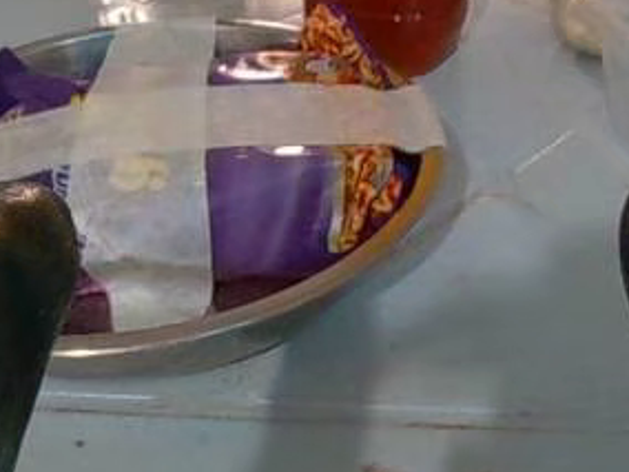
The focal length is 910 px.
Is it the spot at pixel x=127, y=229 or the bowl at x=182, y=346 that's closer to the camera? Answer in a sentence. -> The bowl at x=182, y=346 is closer.
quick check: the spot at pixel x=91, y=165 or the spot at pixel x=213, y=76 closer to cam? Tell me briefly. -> The spot at pixel x=91, y=165, I think.
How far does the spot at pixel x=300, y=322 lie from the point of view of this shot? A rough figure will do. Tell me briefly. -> Roughly 211mm from the viewpoint.
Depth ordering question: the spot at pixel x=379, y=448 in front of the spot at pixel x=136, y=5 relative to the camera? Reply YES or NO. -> YES
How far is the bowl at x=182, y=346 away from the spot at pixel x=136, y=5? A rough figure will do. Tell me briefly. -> roughly 184mm
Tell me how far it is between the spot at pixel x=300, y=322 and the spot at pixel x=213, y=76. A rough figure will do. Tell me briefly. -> 93mm
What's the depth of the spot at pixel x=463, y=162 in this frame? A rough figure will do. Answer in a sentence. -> The spot at pixel x=463, y=162 sits about 290mm away.
